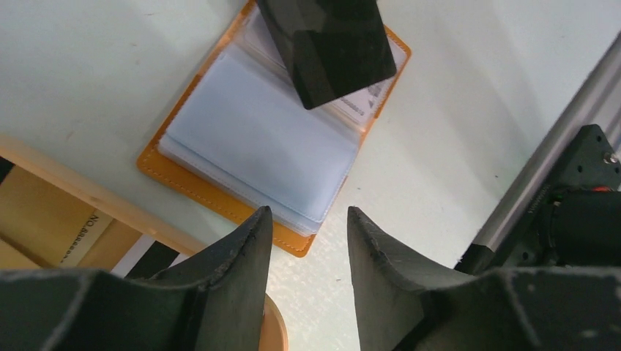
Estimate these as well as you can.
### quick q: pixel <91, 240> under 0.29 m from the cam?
Yes

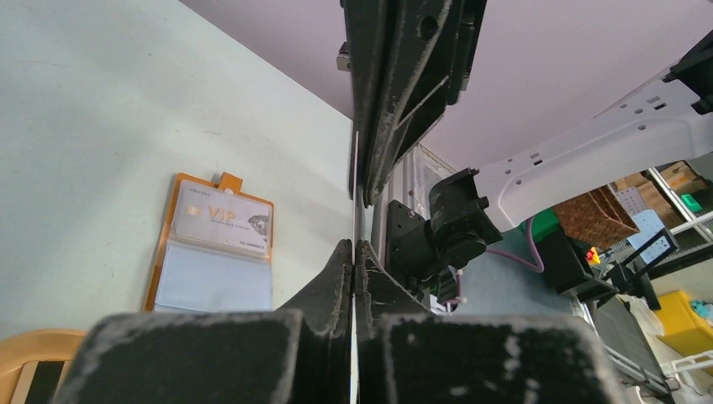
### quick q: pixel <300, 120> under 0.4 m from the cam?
No

